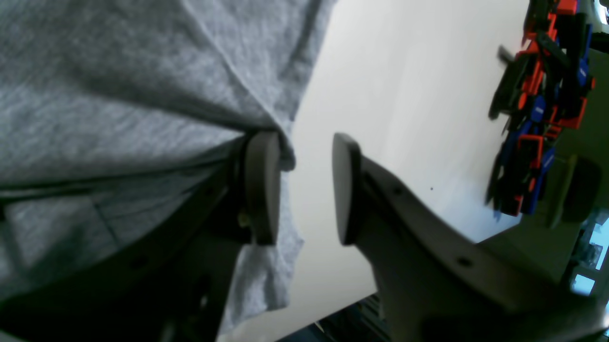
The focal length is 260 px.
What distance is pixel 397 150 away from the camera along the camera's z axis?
26.8 centimetres

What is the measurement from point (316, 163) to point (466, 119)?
265 millimetres

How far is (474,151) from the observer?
39.2 centimetres

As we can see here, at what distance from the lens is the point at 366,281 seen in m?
0.29

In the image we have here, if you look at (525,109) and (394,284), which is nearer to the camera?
(394,284)

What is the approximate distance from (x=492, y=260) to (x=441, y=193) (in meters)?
0.34

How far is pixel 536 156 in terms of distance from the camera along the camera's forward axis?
1.339ft

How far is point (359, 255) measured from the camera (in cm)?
27.2

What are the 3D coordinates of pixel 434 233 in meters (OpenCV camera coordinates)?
(0.031, 0.015, 0.063)

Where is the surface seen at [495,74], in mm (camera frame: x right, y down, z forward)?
(277, -142, 377)

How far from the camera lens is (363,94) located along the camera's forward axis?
218 mm

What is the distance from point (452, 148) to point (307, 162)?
0.813 feet

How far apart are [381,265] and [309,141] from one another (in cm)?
12.6

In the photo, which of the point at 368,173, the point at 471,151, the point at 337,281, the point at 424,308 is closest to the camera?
the point at 424,308

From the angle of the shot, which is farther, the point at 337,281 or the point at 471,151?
the point at 471,151

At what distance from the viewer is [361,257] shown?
274 mm

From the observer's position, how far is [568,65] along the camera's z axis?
405 millimetres

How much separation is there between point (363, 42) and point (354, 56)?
0.048 feet

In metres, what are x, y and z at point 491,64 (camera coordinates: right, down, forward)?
(0.262, -0.150, 0.363)

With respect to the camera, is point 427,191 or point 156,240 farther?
point 427,191

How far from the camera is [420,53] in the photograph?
25.6 cm

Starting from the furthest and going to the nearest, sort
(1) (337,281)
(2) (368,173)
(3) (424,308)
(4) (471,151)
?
(4) (471,151) → (1) (337,281) → (2) (368,173) → (3) (424,308)

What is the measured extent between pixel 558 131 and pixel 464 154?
26.5cm
